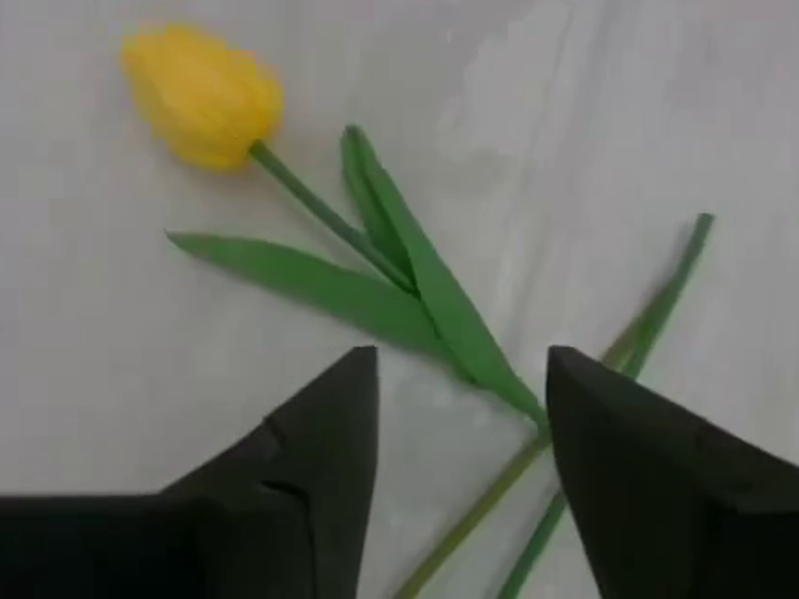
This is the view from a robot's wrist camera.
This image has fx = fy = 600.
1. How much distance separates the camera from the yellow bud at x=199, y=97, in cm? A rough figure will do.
Approx. 17 cm
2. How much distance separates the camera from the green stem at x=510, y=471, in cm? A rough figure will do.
Approx. 18 cm
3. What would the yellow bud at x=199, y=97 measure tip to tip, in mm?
Approx. 48 mm
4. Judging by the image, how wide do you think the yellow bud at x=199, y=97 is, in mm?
Approx. 33 mm
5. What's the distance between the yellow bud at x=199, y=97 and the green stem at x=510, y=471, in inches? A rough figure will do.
Approx. 6 in
